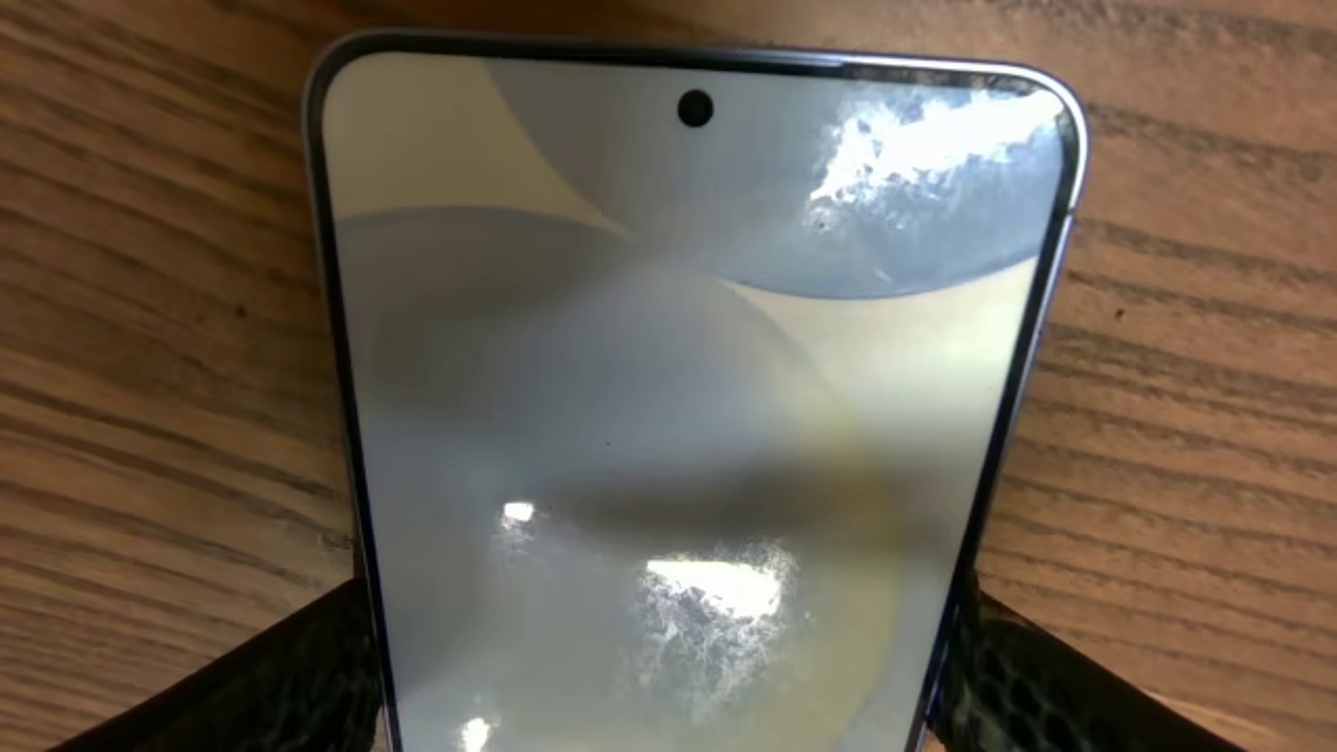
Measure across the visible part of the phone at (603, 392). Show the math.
Physical size: about 7.5 cm
Endpoints: (341, 392), (1020, 392)
Apparent size = 1020 - 341 = 679 px
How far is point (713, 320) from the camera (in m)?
0.070
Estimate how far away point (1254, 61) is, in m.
0.074
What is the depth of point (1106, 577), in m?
0.101
